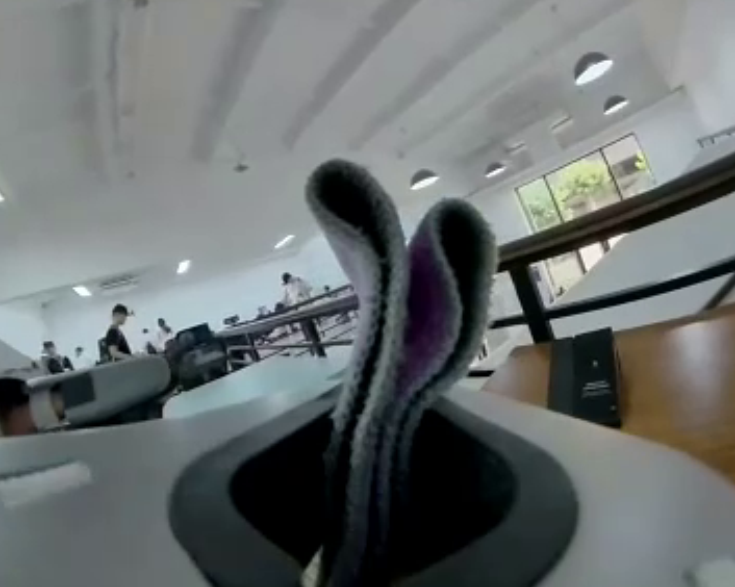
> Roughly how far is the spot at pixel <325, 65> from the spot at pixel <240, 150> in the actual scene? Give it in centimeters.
About 240.4 cm.
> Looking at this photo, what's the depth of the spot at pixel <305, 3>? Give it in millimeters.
About 2807 mm.
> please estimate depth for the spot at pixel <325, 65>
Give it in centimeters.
About 405.8 cm.
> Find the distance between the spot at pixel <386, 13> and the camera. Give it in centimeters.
About 331.6 cm.
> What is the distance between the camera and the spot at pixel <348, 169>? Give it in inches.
About 3.4 in.
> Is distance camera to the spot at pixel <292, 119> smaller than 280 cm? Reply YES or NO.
NO.
